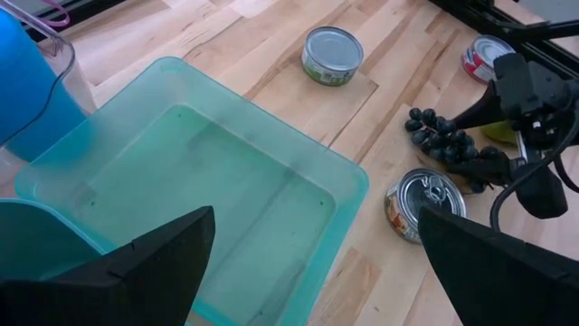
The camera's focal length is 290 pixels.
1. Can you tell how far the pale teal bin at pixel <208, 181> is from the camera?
327 mm
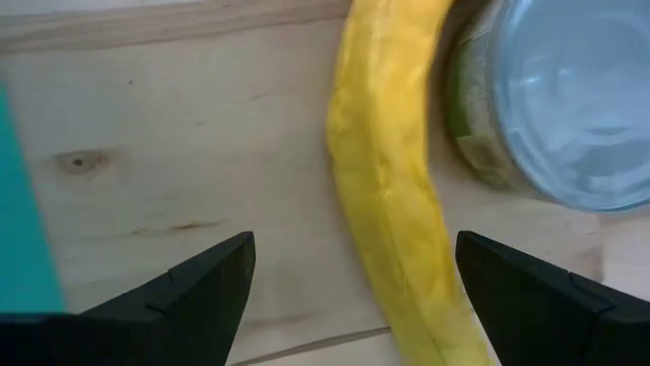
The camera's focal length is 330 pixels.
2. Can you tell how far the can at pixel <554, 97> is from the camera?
100 mm
